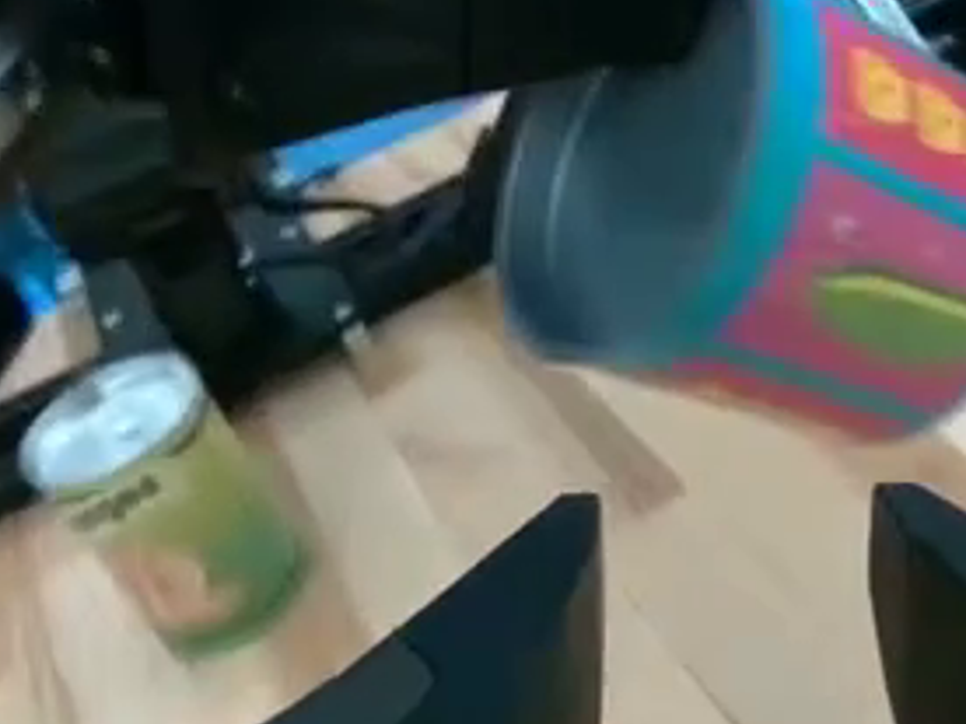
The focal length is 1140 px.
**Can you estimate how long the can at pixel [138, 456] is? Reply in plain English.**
Estimated 11.6 centimeters.

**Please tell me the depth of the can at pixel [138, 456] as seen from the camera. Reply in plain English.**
It's roughly 39.0 centimeters from the lens.

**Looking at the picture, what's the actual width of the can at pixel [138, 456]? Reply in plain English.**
Approximately 6.2 centimeters.

